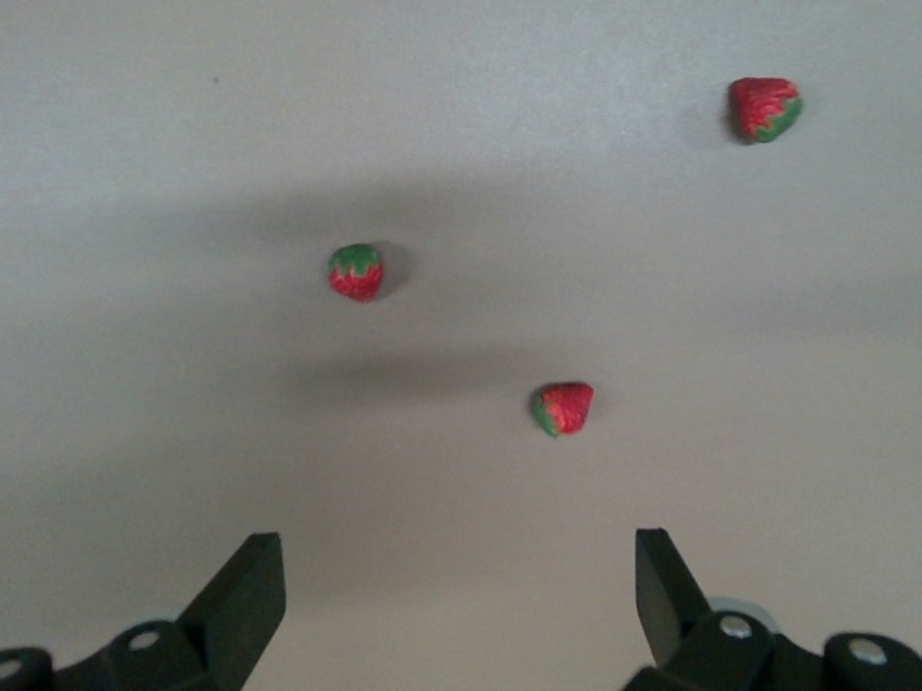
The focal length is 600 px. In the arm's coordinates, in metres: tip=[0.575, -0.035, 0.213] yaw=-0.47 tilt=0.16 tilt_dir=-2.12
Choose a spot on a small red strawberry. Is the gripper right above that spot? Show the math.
Small red strawberry: pixel (560, 403)
Spot straight below the gripper: (482, 323)
Error right in the image: about 0.047 m
Error up in the image: about -0.047 m
Image right, in the arm's axes = (cos(yaw), sin(yaw)) = (cos(-0.47), sin(-0.47)) = (0.892, -0.453)
Image up, in the arm's axes = (-sin(yaw), cos(yaw)) = (0.453, 0.892)
Move = error right * image right + error up * image up = 0.047 * (0.892, -0.453) + (-0.047) * (0.453, 0.892) = (0.021, -0.063) m
Target = tip + move = (0.575, -0.035) + (0.021, -0.063) = (0.596, -0.098) m
Distance to move = sqrt(0.021^2 + (-0.063)^2) = 0.066 m
Lined up (within 0.02 m)? 0.066 >= 0.02, so no
